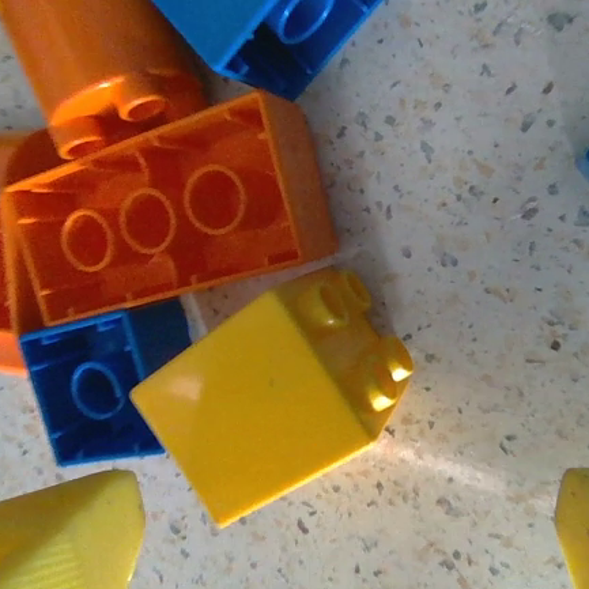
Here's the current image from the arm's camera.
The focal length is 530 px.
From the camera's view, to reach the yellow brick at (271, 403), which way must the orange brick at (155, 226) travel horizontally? right
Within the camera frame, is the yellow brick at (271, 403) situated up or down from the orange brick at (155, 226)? down
